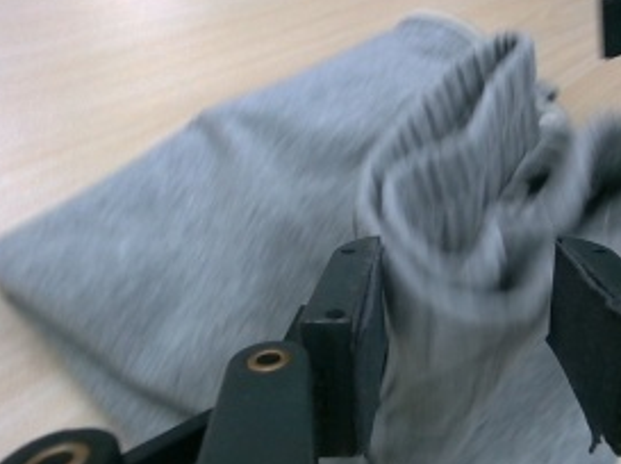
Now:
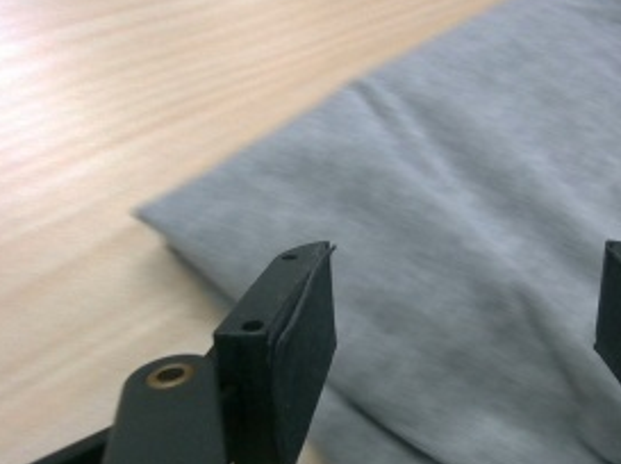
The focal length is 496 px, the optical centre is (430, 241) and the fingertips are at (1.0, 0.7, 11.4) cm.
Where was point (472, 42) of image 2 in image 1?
[324, 82]
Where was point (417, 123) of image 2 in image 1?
[267, 160]
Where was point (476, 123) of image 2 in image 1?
[327, 156]
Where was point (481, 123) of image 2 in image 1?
[332, 156]
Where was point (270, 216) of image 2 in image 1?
[112, 250]
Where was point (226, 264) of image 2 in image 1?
[67, 302]
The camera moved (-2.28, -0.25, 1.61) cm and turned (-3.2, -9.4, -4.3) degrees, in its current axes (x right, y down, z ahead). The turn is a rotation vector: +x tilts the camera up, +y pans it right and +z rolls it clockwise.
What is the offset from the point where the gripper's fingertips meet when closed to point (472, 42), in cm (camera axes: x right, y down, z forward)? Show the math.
In image 1: (324, 82)
Lens distortion: small
Corrected for the turn = (324, 82) rotated by (3.2, 9.4, 4.3) degrees = (419, 50)
Disparity in x = 419 - 472 = -53 px
Pixels from centre = 419 - 430 = -11 px
Depth = (focal length × move right - pixels from centre × move ahead) / disparity = (496 × (-2.28) - (-11) × 1.61) / (-53) = (-1130.88 - (-17.71)) / (-53) = -1113.17 / (-53) = 21.0 cm
Right of the camera = (x - centre x) × depth / focal length = (472 - 430) × 21.0 / 496 = 1.8 cm
Down from the camera = (y - centre y) × depth / focal length = (42 - 241) × 21.0 / 496 = -8.4 cm
Offset = (right, down, depth) - fingertips = (1.8, -8.4, 21.0) - (1.0, 0.7, 11.4) = (0.8, -9.1, 9.6) cm
Between the fingers? no
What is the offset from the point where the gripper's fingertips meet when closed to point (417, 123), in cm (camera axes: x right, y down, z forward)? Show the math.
In image 1: (267, 160)
Lens distortion: small
Corrected for the turn = (267, 160) rotated by (3.2, 9.4, 4.3) degrees = (359, 126)
Disparity in x = 359 - 417 = -58 px
Pixels from centre = 359 - 430 = -71 px
Depth = (focal length × move right - pixels from centre × move ahead) / disparity = (496 × (-2.28) - (-71) × 1.61) / (-58) = (-1130.88 - (-114.31)) / (-58) = -1016.57 / (-58) = 17.5 cm
Right of the camera = (x - centre x) × depth / focal length = (417 - 430) × 17.5 / 496 = -0.5 cm
Down from the camera = (y - centre y) × depth / focal length = (123 - 241) × 17.5 / 496 = -4.2 cm
Offset = (right, down, depth) - fingertips = (-0.5, -4.2, 17.5) - (1.0, 0.7, 11.4) = (-1.5, -4.9, 6.1) cm
Between the fingers? no
